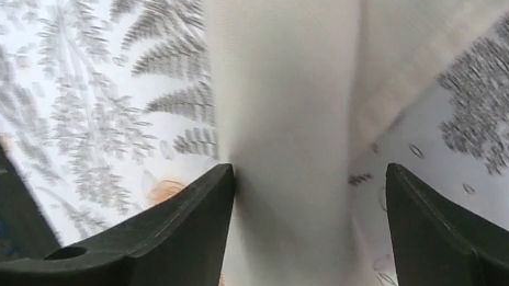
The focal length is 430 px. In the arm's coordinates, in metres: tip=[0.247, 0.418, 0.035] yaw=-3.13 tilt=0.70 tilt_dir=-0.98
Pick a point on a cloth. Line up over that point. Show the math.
Cloth: at (330, 32)
Where the gripper would land: (309, 174)
Offset right in the image ≈ 0.007 m
Offset up in the image ≈ 0.048 m
Image right, in the arm's axes = (cos(yaw), sin(yaw)) = (cos(-3.13), sin(-3.13)) = (-1.000, -0.012)
Image up, in the arm's axes = (-sin(yaw), cos(yaw)) = (0.012, -1.000)
Move = offset right × image right + offset up × image up = 0.007 × (-1.000, -0.012) + 0.048 × (0.012, -1.000) = (-0.006, -0.048) m
New position = tip + move = (0.247, 0.418) + (-0.006, -0.048) = (0.241, 0.370) m
Length of the move = √((-0.006)² + (-0.048)²) = 0.048 m
Lined up before the move (within 0.02 m)? 0.048 ≥ 0.02, so no
